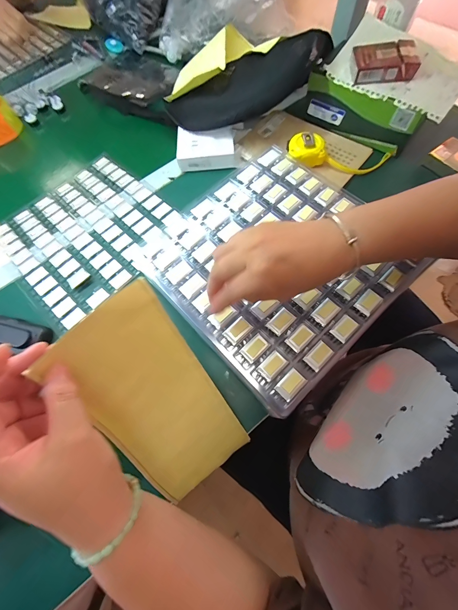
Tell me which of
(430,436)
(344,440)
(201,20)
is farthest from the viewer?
(201,20)

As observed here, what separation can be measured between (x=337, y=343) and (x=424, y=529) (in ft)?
0.52

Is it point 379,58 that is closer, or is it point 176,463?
point 176,463

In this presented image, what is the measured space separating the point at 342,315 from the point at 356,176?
29.1 cm

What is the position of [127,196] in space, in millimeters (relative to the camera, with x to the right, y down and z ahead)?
(-177, -190, 476)

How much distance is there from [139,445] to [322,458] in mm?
180

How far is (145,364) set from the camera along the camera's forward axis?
25.0 centimetres

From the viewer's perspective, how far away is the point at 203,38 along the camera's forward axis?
0.59m

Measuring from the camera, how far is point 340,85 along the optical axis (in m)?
0.43

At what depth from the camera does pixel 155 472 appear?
28.5 centimetres

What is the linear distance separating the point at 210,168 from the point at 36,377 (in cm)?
42.1

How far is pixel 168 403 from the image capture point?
0.28 metres

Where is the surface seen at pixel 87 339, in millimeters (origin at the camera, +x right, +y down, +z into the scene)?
(-111, 27, 213)

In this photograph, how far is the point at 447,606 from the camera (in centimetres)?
14.7

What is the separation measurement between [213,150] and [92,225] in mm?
240

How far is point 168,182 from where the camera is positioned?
1.582 feet

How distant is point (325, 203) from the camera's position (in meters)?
0.36

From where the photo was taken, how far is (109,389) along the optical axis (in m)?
0.24

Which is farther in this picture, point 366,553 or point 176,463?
point 176,463

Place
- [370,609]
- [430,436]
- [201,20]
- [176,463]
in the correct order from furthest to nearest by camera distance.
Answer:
[201,20], [176,463], [430,436], [370,609]

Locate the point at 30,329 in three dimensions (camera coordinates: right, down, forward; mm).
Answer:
(-269, 33, 369)

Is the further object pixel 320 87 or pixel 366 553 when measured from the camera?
pixel 320 87

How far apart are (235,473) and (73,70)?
3.121ft
